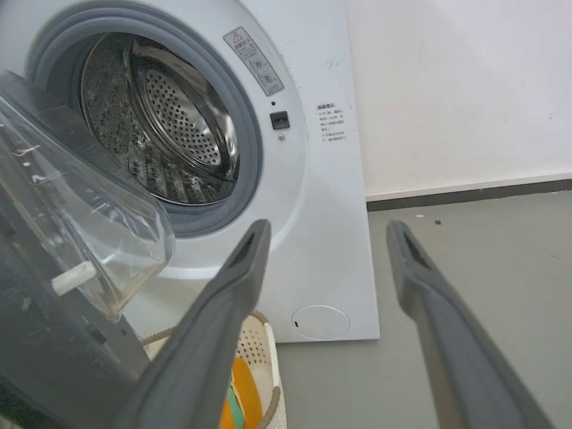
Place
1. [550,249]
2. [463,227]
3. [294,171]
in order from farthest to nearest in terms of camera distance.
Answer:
1. [463,227]
2. [550,249]
3. [294,171]

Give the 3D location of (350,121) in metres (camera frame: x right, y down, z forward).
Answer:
(0.078, -0.113, 0.346)

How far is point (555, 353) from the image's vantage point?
467mm

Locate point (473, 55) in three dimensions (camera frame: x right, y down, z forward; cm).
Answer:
(48.2, -41.3, 68.7)

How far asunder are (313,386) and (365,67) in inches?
30.31

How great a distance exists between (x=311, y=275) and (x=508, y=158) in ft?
2.484

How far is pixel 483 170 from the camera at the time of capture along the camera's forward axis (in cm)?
84.1

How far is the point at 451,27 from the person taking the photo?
664mm

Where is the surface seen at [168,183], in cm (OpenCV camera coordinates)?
(-30.0, -8.1, 78.8)

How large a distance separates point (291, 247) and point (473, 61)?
69.7cm

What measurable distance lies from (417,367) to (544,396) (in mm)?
208

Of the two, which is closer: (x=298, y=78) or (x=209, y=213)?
(x=298, y=78)

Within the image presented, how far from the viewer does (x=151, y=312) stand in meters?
0.631

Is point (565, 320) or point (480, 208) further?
point (480, 208)

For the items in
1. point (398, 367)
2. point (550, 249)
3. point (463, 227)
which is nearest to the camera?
point (398, 367)

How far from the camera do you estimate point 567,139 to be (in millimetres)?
744

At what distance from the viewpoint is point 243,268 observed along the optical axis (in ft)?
0.283

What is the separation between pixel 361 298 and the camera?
0.511m

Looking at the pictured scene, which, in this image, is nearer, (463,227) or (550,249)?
(550,249)

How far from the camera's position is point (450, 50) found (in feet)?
2.274

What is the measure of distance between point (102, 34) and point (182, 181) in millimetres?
463

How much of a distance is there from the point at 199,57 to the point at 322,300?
16.46 inches

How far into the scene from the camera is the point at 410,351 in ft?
1.827
